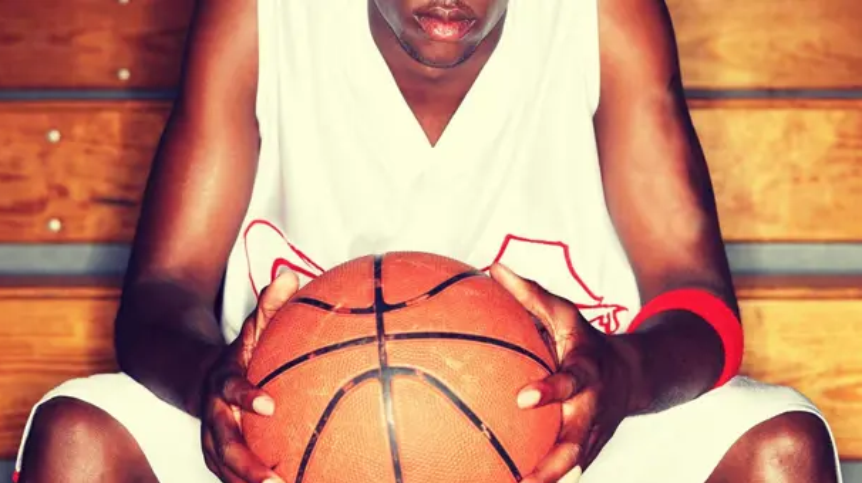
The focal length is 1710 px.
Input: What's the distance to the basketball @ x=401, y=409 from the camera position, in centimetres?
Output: ~127.2 centimetres
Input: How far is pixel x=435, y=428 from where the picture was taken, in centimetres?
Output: ~127.1 centimetres
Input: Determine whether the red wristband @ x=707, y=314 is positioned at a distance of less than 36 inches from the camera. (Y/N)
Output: N
